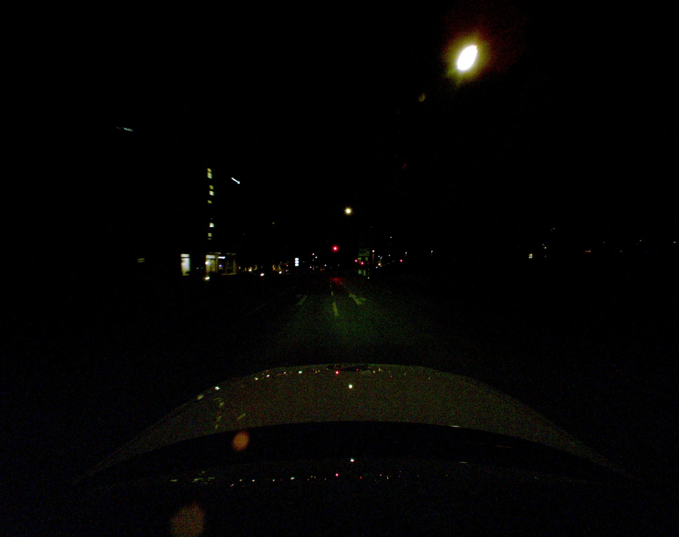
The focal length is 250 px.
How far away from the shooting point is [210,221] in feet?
55.9

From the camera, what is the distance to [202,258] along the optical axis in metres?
43.2

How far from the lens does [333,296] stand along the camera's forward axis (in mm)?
13348

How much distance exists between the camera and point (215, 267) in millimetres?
46443

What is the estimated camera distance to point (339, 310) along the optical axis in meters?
8.88

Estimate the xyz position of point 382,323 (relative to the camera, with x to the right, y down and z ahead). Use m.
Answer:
(1.04, 1.51, 6.87)

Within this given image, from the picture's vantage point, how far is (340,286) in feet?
67.6

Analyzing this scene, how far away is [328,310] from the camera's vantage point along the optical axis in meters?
9.04

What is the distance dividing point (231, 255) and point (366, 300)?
47271mm

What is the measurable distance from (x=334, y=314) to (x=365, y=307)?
74.9 inches

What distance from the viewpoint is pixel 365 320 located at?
7211 millimetres

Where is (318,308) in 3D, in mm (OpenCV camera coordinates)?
(-949, 1530, 9459)

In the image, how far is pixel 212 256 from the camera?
153 feet

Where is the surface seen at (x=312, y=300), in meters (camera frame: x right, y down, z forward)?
(-1.45, 1.52, 11.59)

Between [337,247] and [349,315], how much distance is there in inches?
1980
